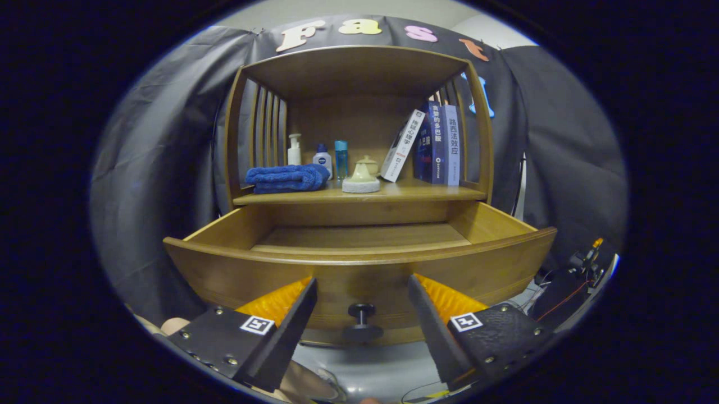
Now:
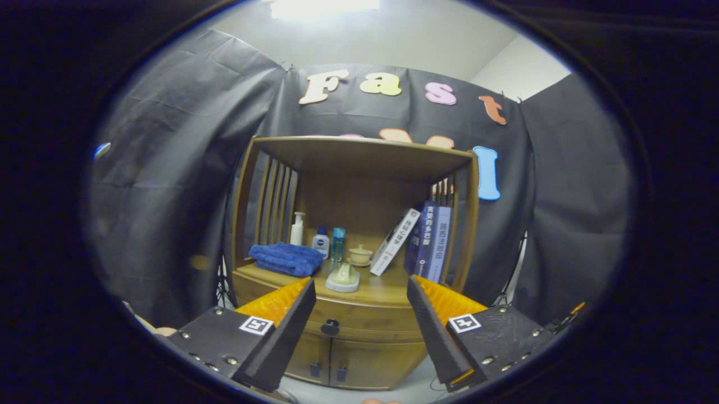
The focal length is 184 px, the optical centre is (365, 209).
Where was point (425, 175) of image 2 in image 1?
[421, 84]
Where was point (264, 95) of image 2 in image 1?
[238, 54]
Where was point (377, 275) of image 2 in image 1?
[392, 181]
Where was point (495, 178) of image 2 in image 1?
[486, 99]
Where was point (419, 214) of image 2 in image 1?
[424, 114]
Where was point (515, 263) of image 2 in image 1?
[518, 185]
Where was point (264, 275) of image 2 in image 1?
[266, 197]
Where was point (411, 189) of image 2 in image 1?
[407, 102]
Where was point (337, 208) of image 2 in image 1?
[332, 128]
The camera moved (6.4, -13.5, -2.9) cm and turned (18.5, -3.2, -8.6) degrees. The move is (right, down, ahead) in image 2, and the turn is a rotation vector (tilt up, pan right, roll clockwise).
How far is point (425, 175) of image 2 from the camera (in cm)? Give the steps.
Match in image 1: (421, 84)
Lens distortion: too large to triangulate
Estimated depth ≈ 57.5 cm
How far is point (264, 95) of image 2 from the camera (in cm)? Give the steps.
Match in image 1: (238, 54)
Lens distortion: too large to triangulate
Estimated depth ≈ 76.2 cm
